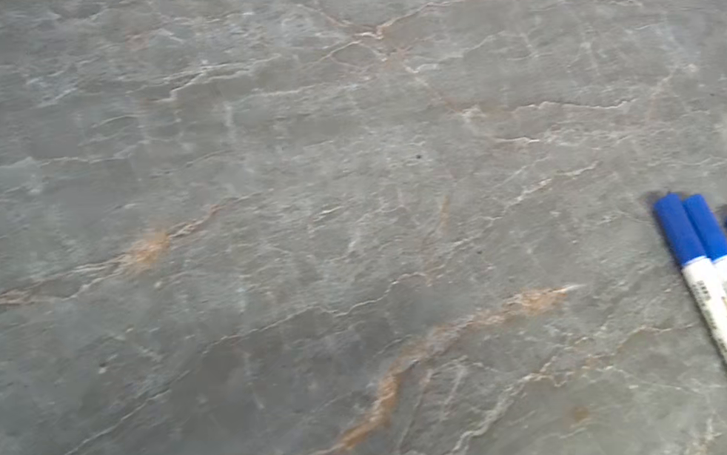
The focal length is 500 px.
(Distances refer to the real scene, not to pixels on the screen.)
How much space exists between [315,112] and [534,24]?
141mm

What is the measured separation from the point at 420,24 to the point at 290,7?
0.070 meters

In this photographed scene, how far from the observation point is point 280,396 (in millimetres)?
205

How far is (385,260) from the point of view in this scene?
22.8cm

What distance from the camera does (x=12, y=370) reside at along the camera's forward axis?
21.5 cm

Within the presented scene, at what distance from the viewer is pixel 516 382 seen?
0.660ft

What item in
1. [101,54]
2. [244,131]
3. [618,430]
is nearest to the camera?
[618,430]

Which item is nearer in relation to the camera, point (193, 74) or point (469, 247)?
point (469, 247)

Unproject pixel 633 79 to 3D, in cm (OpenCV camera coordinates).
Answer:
(15.9, -8.3, 27.2)

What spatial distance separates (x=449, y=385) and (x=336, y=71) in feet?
0.529

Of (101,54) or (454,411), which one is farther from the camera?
(101,54)

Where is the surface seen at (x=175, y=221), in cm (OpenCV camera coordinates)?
(-7.6, -0.2, 23.9)

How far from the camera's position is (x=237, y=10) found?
11.52 inches

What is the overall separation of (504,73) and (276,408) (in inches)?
7.72

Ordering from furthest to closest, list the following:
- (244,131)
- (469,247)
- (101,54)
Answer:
(101,54) → (244,131) → (469,247)

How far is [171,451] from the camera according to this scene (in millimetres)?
199

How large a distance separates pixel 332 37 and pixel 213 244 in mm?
123

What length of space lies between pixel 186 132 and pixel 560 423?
8.17 inches

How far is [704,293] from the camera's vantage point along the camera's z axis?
204 millimetres

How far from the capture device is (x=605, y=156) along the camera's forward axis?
0.249 m

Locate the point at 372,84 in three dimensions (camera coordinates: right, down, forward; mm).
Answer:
(7, -69, 271)

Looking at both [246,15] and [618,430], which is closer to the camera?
[618,430]

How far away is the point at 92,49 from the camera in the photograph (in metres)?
0.281
